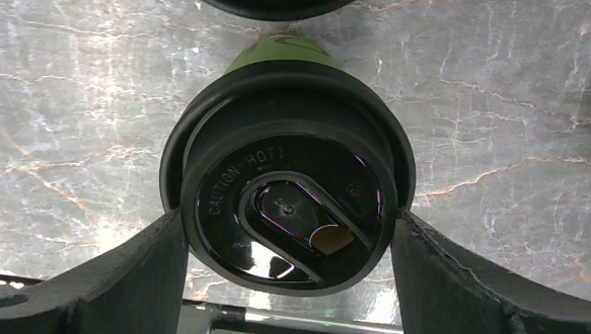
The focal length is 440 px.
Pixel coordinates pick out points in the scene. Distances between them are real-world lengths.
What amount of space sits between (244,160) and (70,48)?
0.170 m

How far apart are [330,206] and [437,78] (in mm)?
154

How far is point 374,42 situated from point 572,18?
11.1 centimetres

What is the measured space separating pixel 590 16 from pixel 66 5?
28.7 centimetres

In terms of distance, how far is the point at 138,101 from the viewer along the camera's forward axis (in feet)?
0.855

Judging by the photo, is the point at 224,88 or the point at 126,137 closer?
the point at 224,88

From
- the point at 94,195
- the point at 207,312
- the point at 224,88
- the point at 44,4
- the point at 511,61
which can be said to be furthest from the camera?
the point at 207,312

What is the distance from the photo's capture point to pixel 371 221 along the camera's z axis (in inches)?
5.66

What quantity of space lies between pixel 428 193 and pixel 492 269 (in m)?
0.209

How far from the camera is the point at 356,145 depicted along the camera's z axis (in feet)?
0.423

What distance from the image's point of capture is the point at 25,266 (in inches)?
12.57

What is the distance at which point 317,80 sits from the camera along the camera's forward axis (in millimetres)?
132

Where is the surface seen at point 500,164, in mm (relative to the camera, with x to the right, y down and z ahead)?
(135, -2, 287)

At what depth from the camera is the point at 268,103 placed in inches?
5.11

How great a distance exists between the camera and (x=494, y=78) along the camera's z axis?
0.259m

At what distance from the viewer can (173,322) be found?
0.397 feet

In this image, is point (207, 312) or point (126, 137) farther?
point (207, 312)

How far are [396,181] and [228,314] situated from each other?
0.797 ft

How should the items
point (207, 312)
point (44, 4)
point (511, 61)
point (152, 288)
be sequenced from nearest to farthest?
point (152, 288), point (44, 4), point (511, 61), point (207, 312)

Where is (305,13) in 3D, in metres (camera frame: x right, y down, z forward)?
(0.003, -0.046, 0.130)

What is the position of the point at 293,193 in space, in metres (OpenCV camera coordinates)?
(-0.001, 0.009, 0.139)

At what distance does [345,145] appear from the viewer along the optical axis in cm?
12.9

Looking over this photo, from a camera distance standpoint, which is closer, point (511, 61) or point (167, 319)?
point (167, 319)
